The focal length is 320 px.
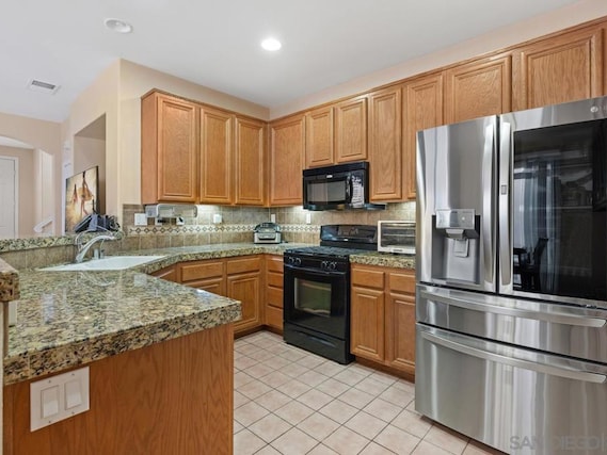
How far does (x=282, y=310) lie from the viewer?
334 cm

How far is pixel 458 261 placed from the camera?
186 centimetres

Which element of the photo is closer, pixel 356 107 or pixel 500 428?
pixel 500 428

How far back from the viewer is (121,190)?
117 inches

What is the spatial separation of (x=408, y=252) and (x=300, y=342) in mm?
1330

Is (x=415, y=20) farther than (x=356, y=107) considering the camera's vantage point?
No

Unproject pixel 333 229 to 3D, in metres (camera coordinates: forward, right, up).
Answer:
(3.53, 0.32, -0.02)

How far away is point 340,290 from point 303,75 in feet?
7.07

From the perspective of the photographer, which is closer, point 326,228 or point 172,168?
point 172,168

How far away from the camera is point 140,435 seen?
0.84m

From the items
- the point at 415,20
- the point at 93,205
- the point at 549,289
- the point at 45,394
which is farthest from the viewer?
the point at 93,205

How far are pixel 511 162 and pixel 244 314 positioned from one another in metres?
2.68

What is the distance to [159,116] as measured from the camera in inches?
115

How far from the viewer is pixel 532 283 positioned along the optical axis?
5.27 feet

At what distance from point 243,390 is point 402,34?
2.96 meters

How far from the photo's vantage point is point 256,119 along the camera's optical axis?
149 inches

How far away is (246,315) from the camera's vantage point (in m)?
3.37

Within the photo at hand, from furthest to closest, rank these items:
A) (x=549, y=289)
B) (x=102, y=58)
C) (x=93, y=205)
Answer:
(x=93, y=205), (x=102, y=58), (x=549, y=289)

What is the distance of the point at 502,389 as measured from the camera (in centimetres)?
167

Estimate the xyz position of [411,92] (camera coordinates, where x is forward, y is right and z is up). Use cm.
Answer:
(273, 91, 114)

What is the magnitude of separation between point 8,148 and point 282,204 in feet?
18.9

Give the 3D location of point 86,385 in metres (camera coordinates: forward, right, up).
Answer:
(0.75, -0.50, -0.36)

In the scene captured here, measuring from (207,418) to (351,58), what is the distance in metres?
2.96
